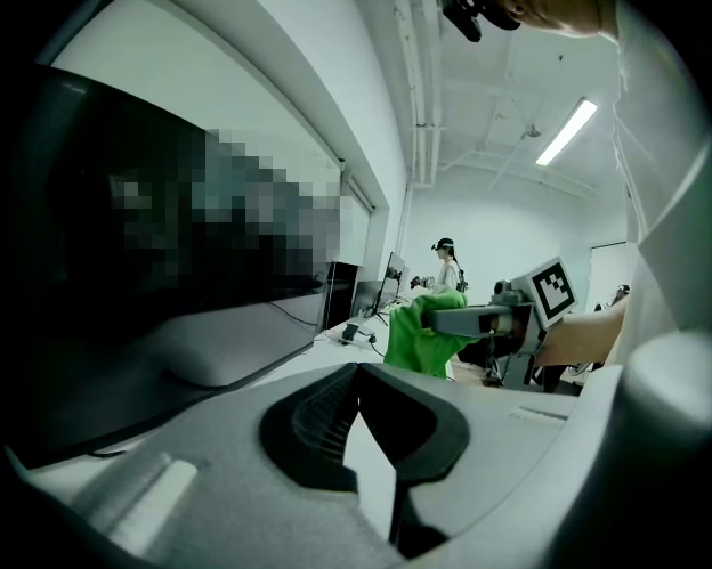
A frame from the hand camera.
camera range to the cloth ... 7.9 inches.
